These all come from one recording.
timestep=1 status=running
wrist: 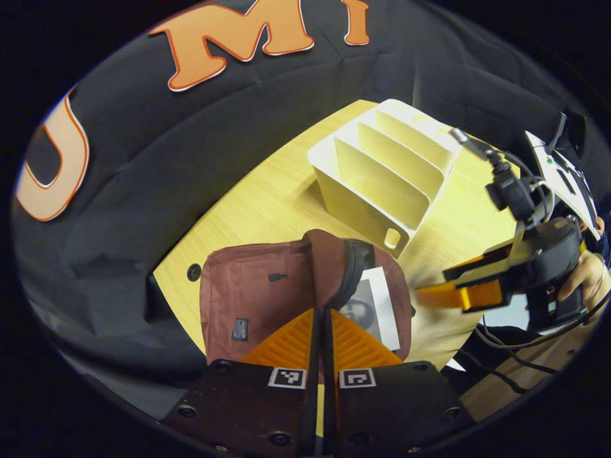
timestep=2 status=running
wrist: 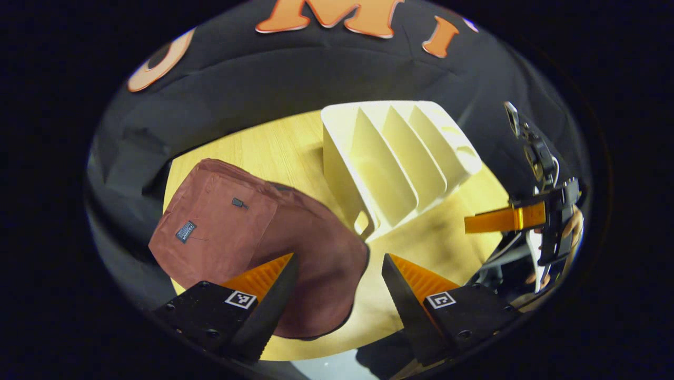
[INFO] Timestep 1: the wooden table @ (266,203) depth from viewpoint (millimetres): 551
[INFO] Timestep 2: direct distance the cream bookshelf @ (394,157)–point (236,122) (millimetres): 479
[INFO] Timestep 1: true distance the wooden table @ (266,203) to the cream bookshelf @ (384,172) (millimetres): 327
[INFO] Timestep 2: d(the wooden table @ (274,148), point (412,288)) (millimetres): 501
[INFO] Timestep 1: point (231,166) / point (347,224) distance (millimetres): 366
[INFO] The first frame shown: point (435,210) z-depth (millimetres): 442
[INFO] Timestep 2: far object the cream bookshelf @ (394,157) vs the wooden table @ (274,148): wooden table
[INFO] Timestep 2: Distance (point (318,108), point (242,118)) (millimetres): 268
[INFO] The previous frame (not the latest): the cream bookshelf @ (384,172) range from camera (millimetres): 355
